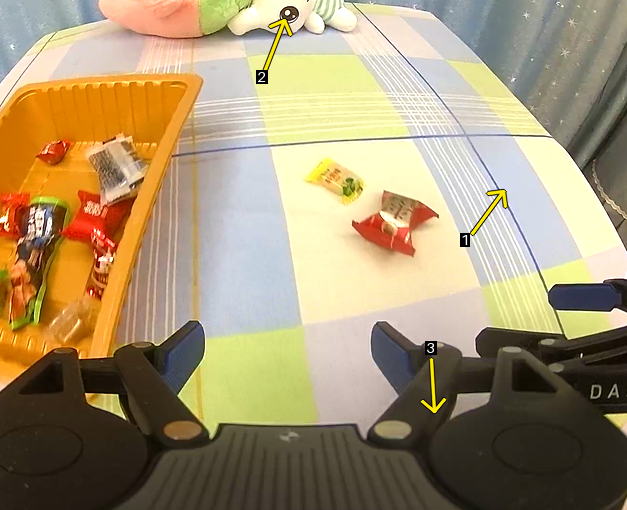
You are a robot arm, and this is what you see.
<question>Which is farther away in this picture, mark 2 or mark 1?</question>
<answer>mark 2</answer>
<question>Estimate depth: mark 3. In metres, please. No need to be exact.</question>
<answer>0.07 m</answer>
